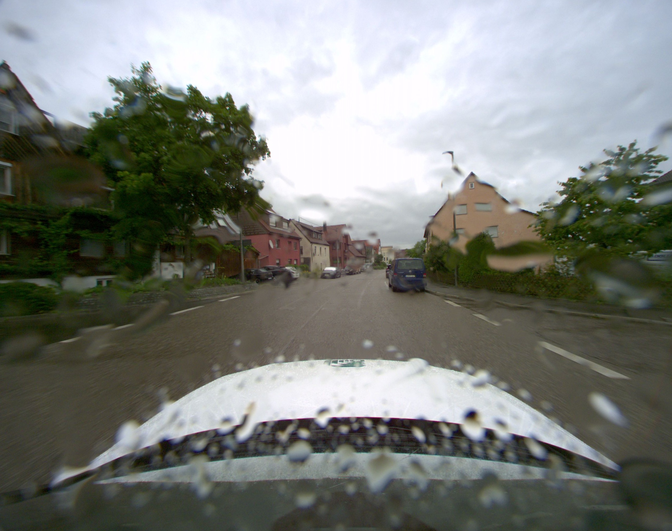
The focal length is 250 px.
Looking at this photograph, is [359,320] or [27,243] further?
[27,243]

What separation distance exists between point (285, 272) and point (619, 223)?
2191cm

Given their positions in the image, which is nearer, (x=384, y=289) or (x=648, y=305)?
(x=648, y=305)

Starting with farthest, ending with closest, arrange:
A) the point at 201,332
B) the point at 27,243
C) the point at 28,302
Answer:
the point at 27,243 > the point at 28,302 > the point at 201,332

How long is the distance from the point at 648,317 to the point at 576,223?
605 centimetres

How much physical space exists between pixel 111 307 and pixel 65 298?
133cm

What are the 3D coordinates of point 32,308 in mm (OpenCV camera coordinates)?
(-9626, 1370, 7851)

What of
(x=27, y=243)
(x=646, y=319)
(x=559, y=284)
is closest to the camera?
(x=646, y=319)

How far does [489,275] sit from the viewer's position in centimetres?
1248

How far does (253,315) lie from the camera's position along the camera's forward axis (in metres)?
7.80

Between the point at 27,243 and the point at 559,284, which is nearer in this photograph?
the point at 559,284

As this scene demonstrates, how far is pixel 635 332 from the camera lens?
553 centimetres

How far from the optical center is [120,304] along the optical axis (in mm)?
9407

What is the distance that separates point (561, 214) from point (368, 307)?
12678 millimetres

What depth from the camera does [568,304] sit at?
8757 mm

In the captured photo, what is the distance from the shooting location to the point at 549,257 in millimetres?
11635

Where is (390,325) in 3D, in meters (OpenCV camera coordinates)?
(1.27, 1.54, 6.40)

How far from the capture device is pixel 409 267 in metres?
14.3

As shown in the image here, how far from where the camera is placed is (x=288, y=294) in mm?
13570

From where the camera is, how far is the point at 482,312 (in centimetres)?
796

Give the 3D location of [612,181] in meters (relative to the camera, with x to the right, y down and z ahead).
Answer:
(13.07, -3.92, 12.09)

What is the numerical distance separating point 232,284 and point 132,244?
652cm

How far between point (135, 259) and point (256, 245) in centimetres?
1470
